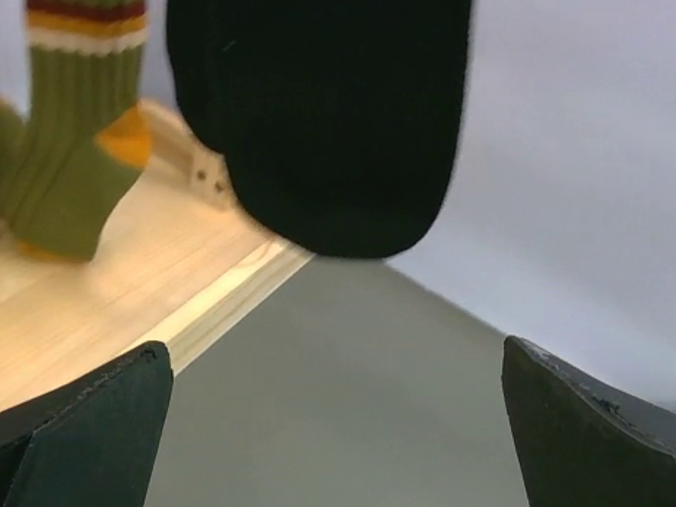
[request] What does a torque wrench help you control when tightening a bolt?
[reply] How much turning force is applied
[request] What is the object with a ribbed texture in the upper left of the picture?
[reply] A sock
[request] For the next grasp on the olive striped sock located at (60, 104), shift left or shift right?
[reply] Left.
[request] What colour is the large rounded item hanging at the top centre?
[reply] The large hanging item is black.
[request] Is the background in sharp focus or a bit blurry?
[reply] A bit blurry
